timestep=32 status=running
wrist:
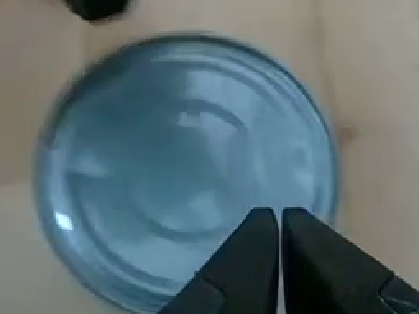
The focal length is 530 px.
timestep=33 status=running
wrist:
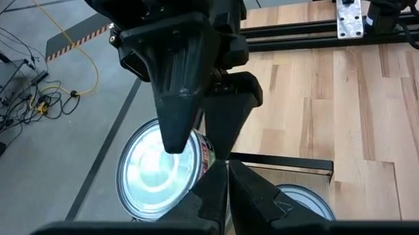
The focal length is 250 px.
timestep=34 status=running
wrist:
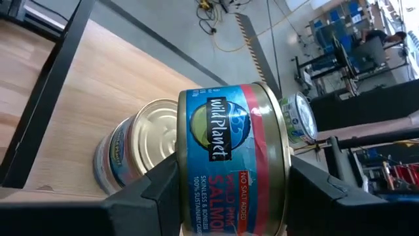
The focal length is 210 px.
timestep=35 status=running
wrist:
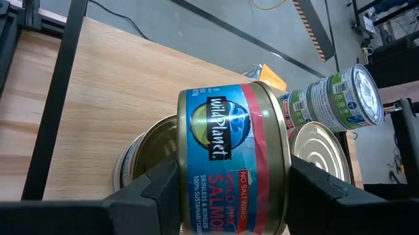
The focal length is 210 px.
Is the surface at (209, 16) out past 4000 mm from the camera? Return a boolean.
False

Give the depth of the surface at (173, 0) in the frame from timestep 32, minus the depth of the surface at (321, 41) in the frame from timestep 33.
-374 mm

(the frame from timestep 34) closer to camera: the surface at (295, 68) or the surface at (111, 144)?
The surface at (111, 144)

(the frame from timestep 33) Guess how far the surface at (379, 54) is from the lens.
532 mm

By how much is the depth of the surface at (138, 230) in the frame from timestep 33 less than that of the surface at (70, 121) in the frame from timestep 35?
157 mm

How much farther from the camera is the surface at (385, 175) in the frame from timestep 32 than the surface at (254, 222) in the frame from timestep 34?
101 mm

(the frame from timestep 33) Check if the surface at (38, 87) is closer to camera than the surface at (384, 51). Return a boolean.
False

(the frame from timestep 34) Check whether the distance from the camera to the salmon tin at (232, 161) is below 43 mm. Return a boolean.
False

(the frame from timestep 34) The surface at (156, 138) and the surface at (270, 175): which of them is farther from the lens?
The surface at (156, 138)

